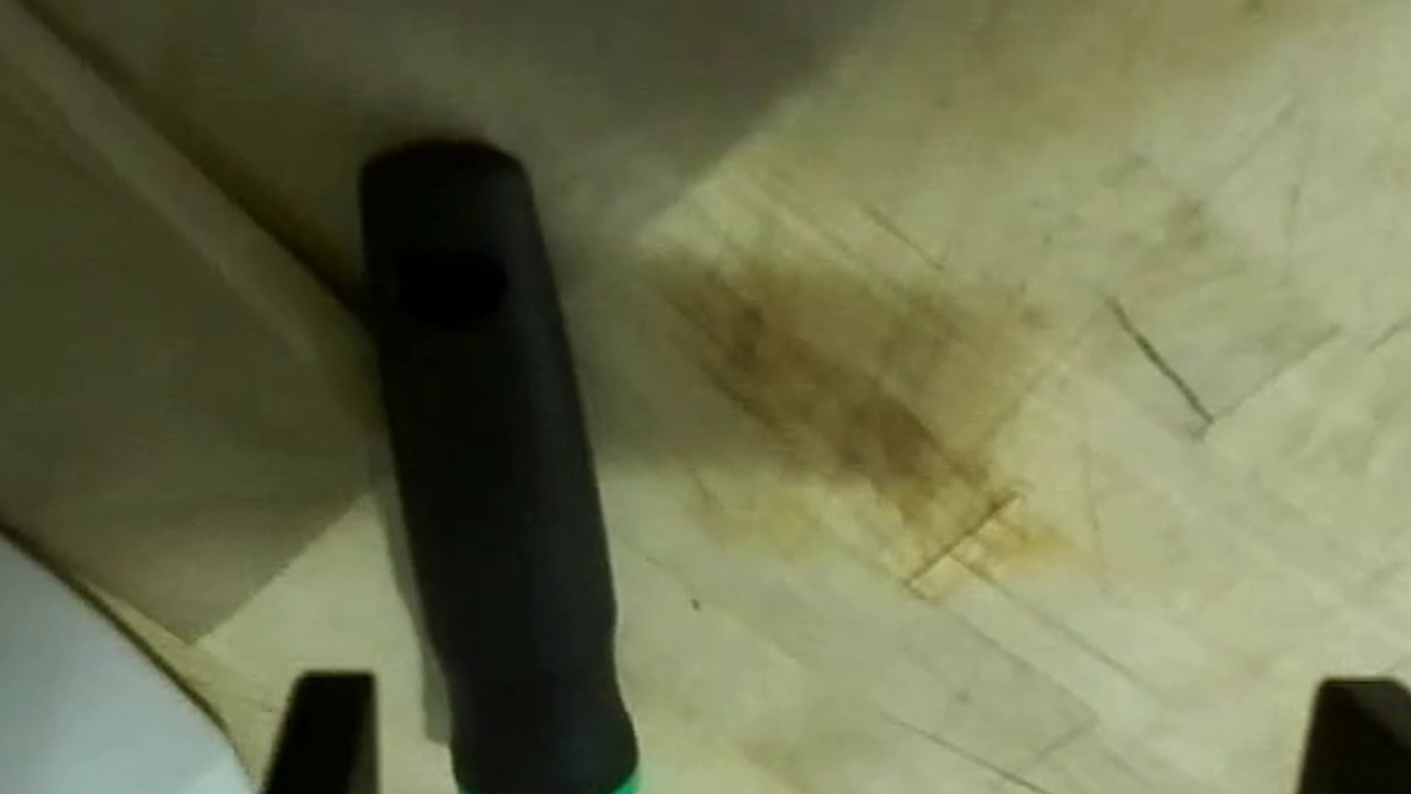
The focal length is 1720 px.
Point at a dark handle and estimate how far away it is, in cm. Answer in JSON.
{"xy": [469, 340], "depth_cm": 22.5}
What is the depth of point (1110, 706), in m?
0.270
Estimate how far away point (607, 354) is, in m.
0.245
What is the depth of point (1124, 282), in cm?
22.3
